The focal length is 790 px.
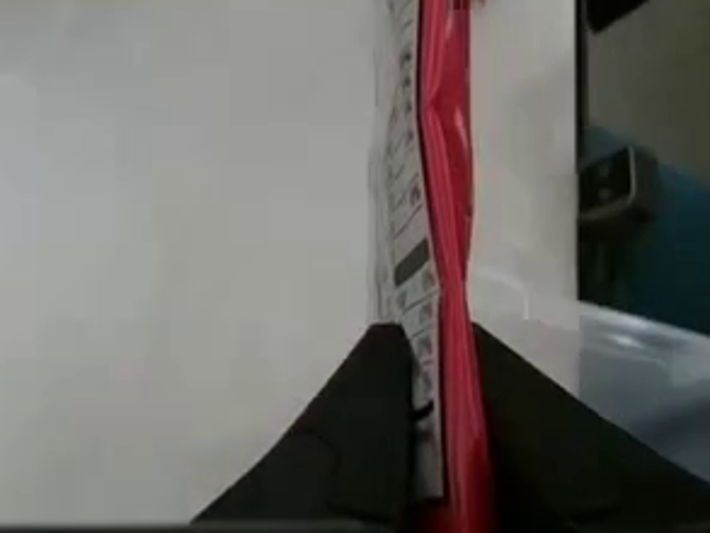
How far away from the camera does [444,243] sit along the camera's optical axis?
90 mm

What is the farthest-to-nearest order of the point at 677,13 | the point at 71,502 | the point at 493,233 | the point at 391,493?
the point at 677,13, the point at 493,233, the point at 71,502, the point at 391,493

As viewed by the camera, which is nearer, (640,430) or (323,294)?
(640,430)

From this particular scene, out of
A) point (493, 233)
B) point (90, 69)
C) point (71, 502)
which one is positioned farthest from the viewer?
point (493, 233)

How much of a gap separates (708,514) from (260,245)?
327 mm

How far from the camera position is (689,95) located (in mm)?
1913

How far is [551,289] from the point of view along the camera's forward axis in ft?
1.55

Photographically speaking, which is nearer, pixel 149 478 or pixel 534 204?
pixel 149 478

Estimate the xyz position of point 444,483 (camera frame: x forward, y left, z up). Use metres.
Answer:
(0.076, -0.009, -0.021)

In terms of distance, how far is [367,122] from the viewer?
43.5cm

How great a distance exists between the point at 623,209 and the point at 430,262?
406 mm

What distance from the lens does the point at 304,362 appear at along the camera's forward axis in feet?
1.21

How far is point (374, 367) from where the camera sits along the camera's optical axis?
0.283 ft

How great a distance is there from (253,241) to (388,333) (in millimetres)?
283

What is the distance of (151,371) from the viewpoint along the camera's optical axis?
330mm

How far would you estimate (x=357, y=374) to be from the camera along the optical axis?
0.08m

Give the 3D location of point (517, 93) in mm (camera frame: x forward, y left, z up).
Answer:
(513, -107, 114)

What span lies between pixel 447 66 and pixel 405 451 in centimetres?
5.1

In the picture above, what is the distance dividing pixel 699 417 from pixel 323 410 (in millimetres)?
264

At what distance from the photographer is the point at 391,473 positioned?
0.06 m

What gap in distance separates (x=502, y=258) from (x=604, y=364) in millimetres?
193

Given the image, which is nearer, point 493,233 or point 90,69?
point 90,69

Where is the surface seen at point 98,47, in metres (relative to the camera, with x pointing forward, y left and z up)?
(0.358, 0.119, 0.102)
